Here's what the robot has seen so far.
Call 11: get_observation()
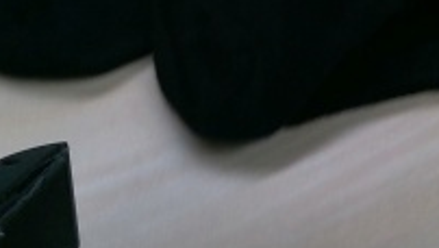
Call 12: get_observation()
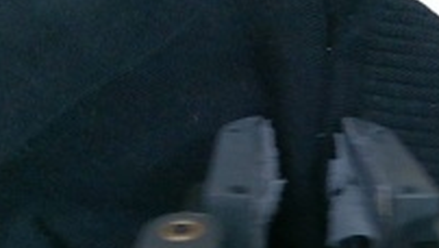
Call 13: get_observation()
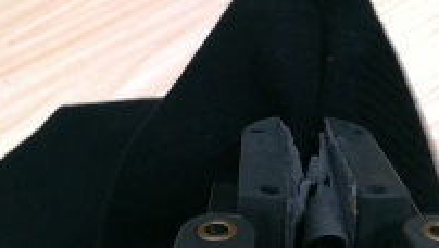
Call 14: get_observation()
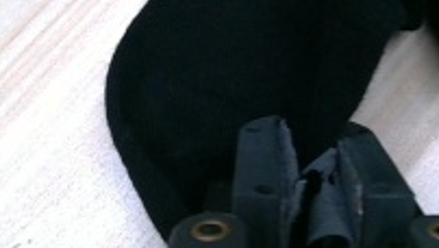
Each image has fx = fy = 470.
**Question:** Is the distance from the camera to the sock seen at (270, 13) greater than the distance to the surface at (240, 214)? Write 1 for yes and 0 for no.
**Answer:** 1

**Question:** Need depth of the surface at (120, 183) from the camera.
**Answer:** roughly 11.8 centimetres

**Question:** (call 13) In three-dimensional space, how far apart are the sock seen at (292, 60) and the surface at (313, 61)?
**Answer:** roughly 0.6 centimetres

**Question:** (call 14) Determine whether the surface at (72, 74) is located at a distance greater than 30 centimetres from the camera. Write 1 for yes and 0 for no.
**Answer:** 0

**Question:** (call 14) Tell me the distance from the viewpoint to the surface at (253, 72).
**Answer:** roughly 10.9 centimetres

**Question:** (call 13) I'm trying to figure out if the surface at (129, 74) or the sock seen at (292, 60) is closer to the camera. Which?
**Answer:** the sock seen at (292, 60)

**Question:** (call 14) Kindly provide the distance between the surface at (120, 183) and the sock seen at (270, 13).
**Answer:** roughly 5.5 centimetres

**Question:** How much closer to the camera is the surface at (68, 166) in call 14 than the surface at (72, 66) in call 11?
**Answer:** 4.6 centimetres

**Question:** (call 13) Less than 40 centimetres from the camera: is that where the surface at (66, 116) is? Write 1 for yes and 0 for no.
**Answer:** 1

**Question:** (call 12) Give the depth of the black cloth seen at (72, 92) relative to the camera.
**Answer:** roughly 11.8 centimetres

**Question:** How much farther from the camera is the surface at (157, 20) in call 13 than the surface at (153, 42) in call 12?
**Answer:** 14.8 centimetres

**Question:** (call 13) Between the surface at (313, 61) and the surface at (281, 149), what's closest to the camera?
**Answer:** the surface at (281, 149)

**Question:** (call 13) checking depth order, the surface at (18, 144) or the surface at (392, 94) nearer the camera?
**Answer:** the surface at (392, 94)

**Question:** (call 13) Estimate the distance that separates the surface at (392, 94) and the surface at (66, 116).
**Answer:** roughly 16.8 centimetres

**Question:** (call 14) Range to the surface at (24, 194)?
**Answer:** roughly 12.4 centimetres

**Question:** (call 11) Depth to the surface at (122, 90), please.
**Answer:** roughly 16.9 centimetres

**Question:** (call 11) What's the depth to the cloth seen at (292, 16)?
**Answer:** roughly 17.6 centimetres

